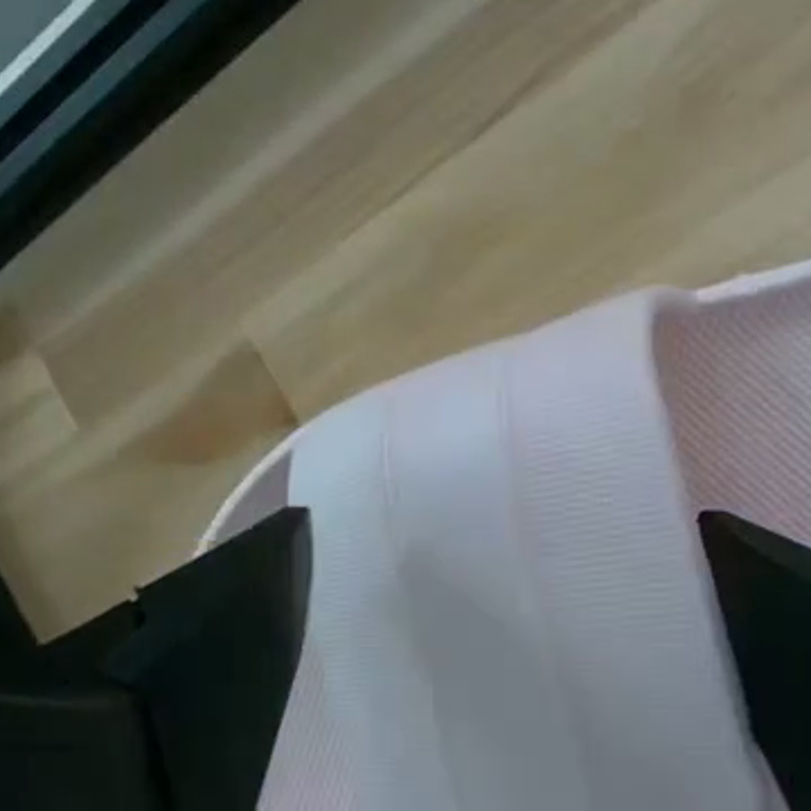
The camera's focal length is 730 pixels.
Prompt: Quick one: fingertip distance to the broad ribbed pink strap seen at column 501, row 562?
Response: about 0.4 cm

